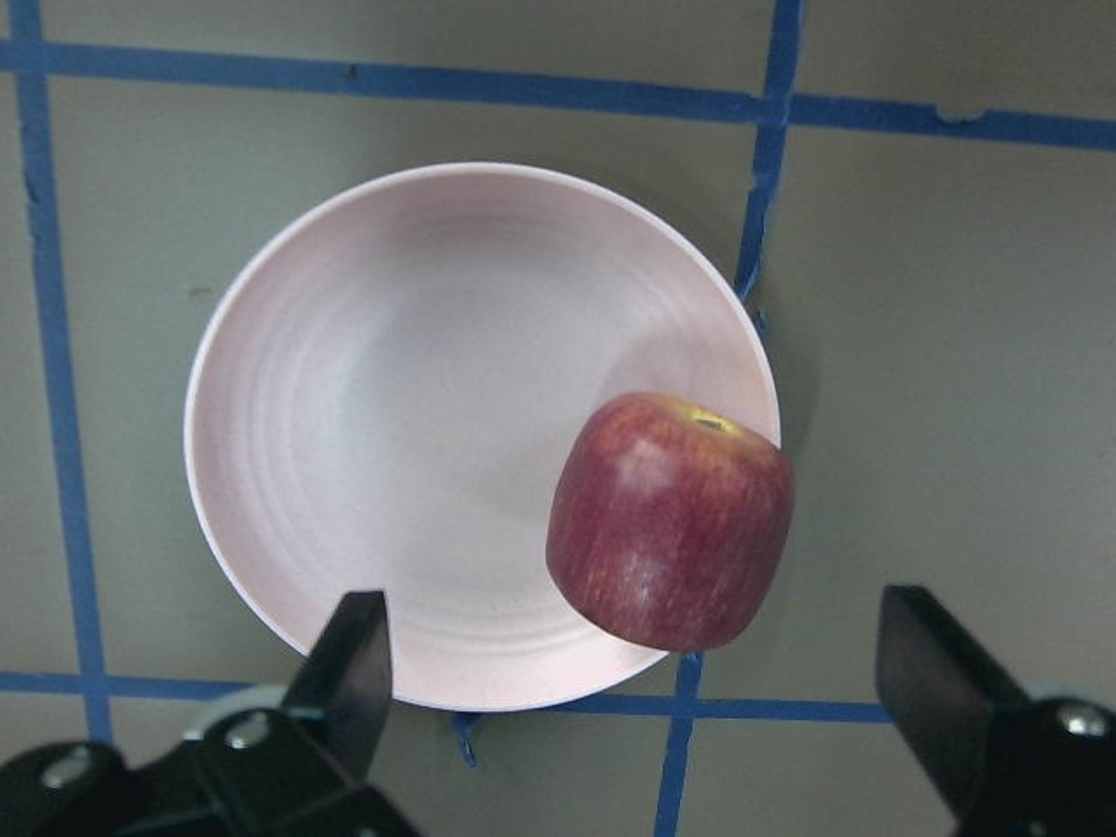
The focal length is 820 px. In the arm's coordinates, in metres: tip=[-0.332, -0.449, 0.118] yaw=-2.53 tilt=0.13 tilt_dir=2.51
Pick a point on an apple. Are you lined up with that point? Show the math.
Apple: at (672, 506)
Going straight down, the gripper lands at: (604, 447)
Error right in the picture: about 0.018 m
Error up in the picture: about -0.011 m
Picture right, in the arm's axes = (cos(yaw), sin(yaw)) = (cos(-2.53), sin(-2.53)) = (-0.819, -0.574)
Picture up, in the arm's axes = (-sin(yaw), cos(yaw)) = (0.574, -0.819)
Move = error right * picture right + error up * picture up = 0.018 * (-0.819, -0.574) + (-0.011) * (0.574, -0.819) = (-0.021, -0.001) m
New position = tip + move = (-0.332, -0.449) + (-0.021, -0.001) = (-0.353, -0.450) m
Distance to move = sqrt((-0.021)^2 + (-0.001)^2) = 0.021 m
Lined up (within 0.02 m)? 0.021 >= 0.02, so no
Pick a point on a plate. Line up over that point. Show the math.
Plate: at (405, 365)
Going straight down, the gripper lands at: (604, 447)
Error right in the picture: about -0.067 m
Error up in the picture: about 0.014 m
Picture right, in the arm's axes = (cos(yaw), sin(yaw)) = (cos(-2.53), sin(-2.53)) = (-0.819, -0.574)
Picture up, in the arm's axes = (-sin(yaw), cos(yaw)) = (0.574, -0.819)
Move = error right * picture right + error up * picture up = -0.067 * (-0.819, -0.574) + 0.014 * (0.574, -0.819) = (0.063, 0.027) m
New position = tip + move = (-0.332, -0.449) + (0.063, 0.027) = (-0.269, -0.422) m
Distance to move = sqrt(0.063^2 + 0.027^2) = 0.069 m
Lined up before moving (within 0.02 m)? 0.069 >= 0.02, so no
